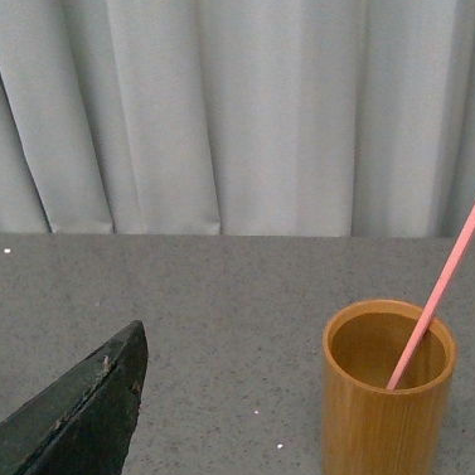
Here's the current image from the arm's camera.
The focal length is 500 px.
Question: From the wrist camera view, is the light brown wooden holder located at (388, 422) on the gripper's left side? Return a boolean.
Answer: false

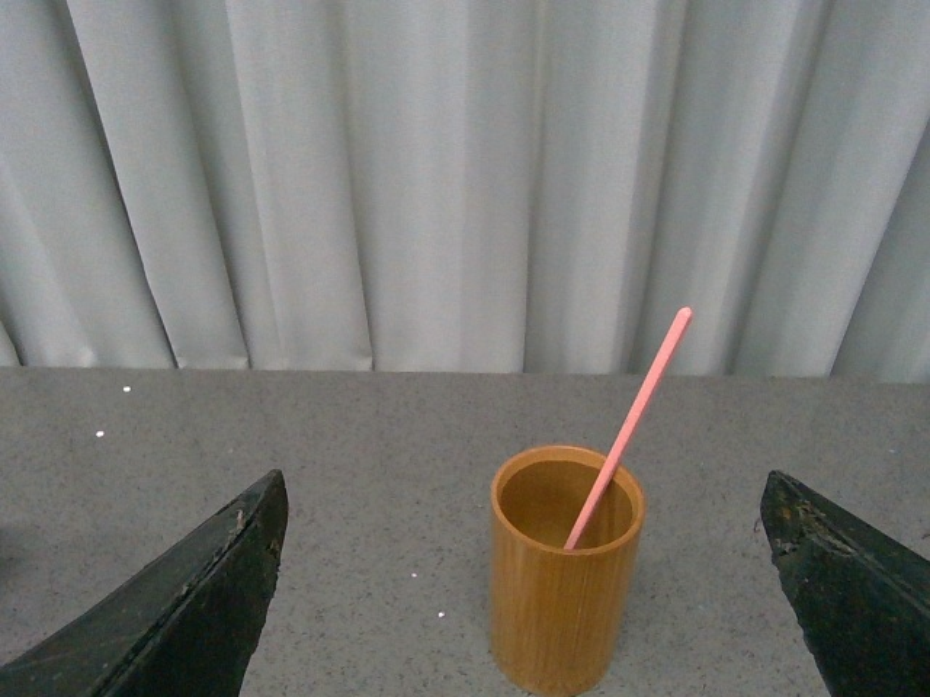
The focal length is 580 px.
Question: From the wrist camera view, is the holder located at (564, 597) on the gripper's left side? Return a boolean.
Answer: false

